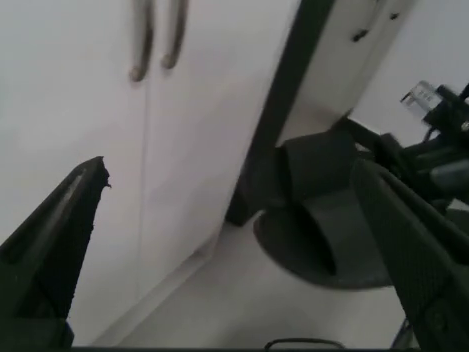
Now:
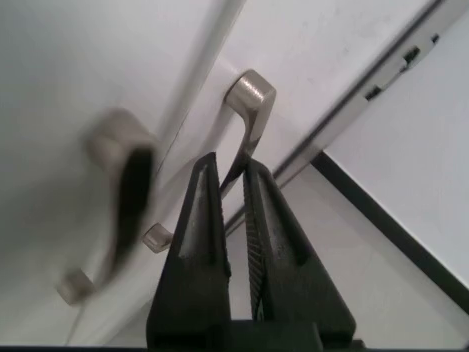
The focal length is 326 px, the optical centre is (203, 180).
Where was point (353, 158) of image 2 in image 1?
[388, 99]
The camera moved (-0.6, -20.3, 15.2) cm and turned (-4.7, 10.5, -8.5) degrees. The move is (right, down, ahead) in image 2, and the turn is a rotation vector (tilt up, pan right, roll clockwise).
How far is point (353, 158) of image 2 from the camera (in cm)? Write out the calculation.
In image 1: (388, 99)
Lens distortion: small
Without the rotation = (388, 99) rotated by (4.7, -10.5, 8.5) degrees = (329, 101)
Parallax in y = 101 - 158 = -57 px
Pixels from centre = 101 - 180 = -79 px
Depth = (focal length × move down - pixels from centre × move ahead) / parallax = (326 × (-20.3) - (-79) × 15.2) / (-57) = (-6617.8 - (-1200.8)) / (-57) = -5417 / (-57) = 95.0 cm
